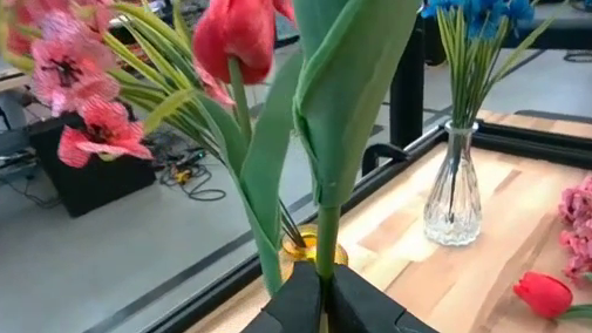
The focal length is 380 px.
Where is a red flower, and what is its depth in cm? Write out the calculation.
Pixel: (242, 35)
Opposite edges: (192, 41), (274, 41)
Size in pixels = 274 - 192 = 82 px
Real size ~ 3.2 cm
Depth = focal length * real size / size in pixels = 380 * 3.2 / 82 = 14.8 cm
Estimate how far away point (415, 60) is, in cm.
146.0
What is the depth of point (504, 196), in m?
0.53
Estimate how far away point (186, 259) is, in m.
1.91
